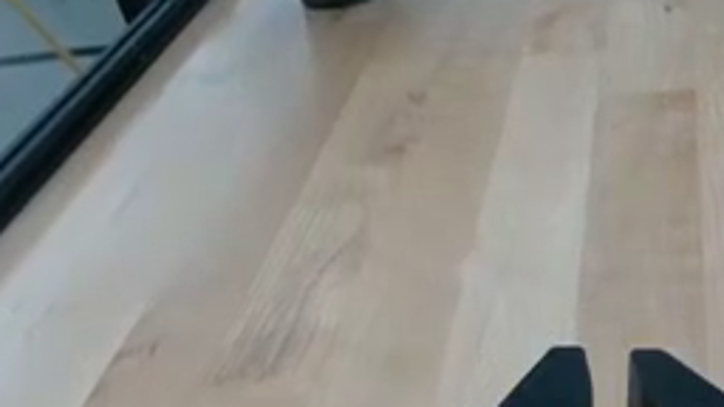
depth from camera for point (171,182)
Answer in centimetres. It's roughly 49.8 cm from the lens.
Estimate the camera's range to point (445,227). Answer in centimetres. 39.9 cm or so.
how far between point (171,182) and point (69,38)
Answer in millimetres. Roughly 3110 mm in a straight line.
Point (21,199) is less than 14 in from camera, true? no
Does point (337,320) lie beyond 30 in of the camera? no
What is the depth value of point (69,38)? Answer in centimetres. The depth is 342.4 cm.
